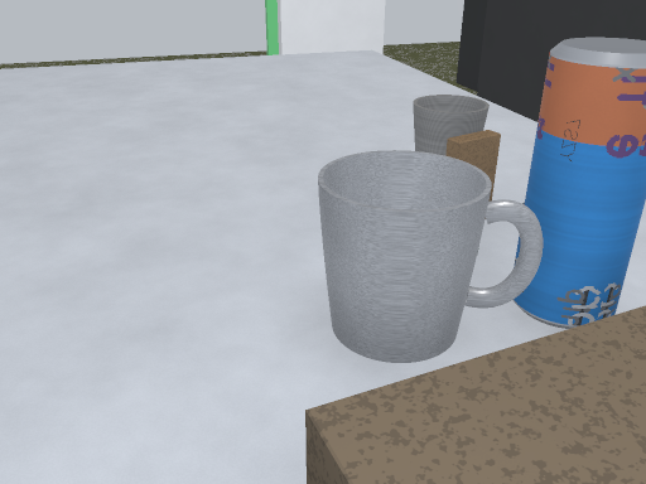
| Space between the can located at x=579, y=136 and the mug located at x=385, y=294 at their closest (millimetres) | 9 |
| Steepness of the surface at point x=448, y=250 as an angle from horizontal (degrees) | 86 |
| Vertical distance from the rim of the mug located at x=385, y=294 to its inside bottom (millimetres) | 71 |
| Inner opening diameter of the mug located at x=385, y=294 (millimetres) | 72 |
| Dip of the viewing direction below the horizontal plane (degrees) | 27 |
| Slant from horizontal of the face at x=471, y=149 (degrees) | 90 |
